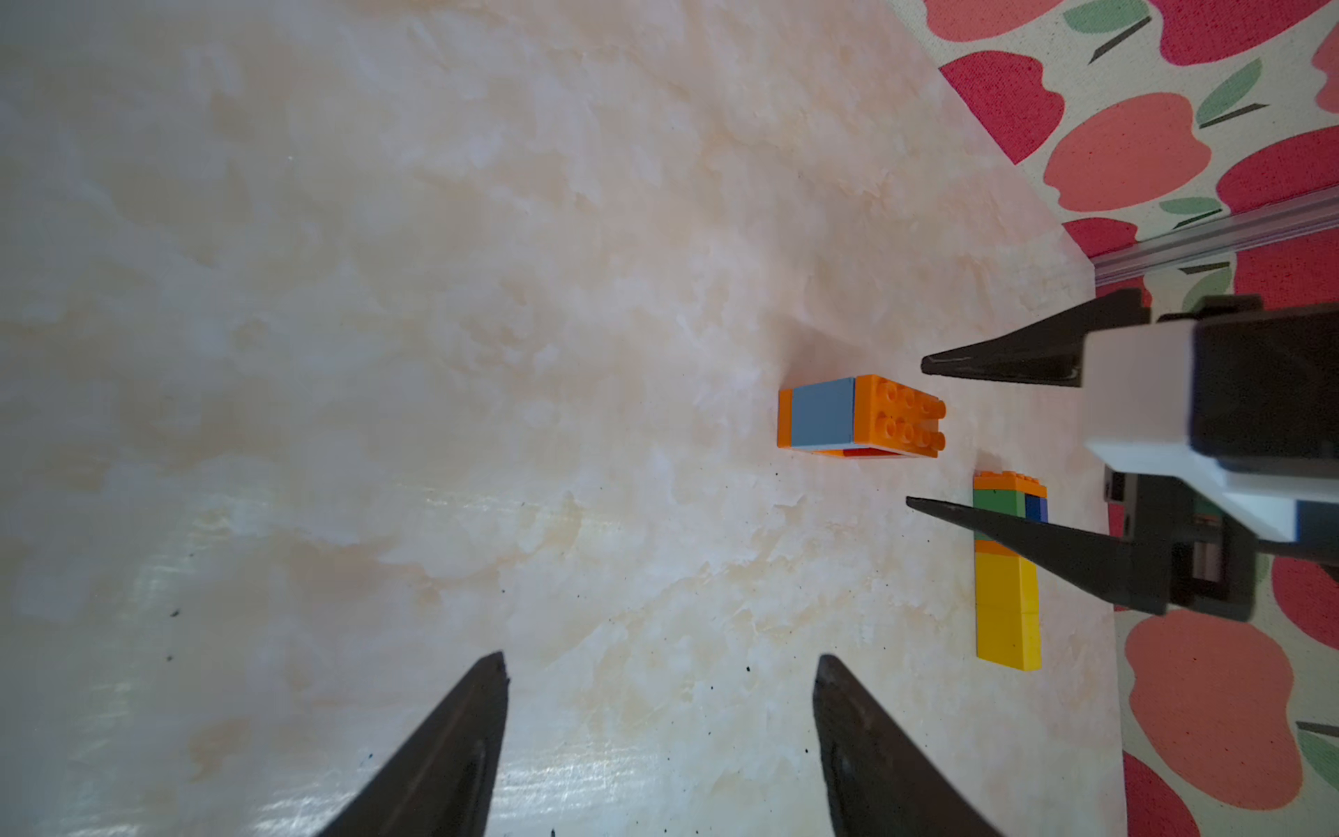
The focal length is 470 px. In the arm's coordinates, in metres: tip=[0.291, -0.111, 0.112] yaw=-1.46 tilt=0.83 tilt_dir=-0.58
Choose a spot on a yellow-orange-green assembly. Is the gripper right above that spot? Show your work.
Yellow-orange-green assembly: at (1006, 616)
Going straight down, the gripper lands at: (508, 585)
Gap right in the picture ≈ 0.377 m
Gap up in the picture ≈ -0.063 m
Picture right, in the arm's axes = (cos(yaw), sin(yaw)) = (cos(-1.46), sin(-1.46)) = (0.111, -0.994)
Picture up, in the arm's axes = (-sin(yaw), cos(yaw)) = (0.994, 0.111)
Move = gap right * picture right + gap up * picture up = 0.377 * (0.111, -0.994) + (-0.063) * (0.994, 0.111) = (-0.021, -0.382) m
Target = tip + move = (0.291, -0.111) + (-0.021, -0.382) = (0.270, -0.493) m
Distance to move = sqrt((-0.021)^2 + (-0.382)^2) = 0.383 m
Lined up (within 0.02 m)? 0.383 >= 0.02, so no
